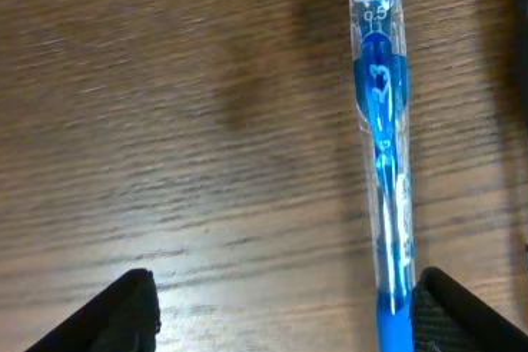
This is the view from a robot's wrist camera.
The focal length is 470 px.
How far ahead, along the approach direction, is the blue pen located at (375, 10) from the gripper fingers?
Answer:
2.2 cm
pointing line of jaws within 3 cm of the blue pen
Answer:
No
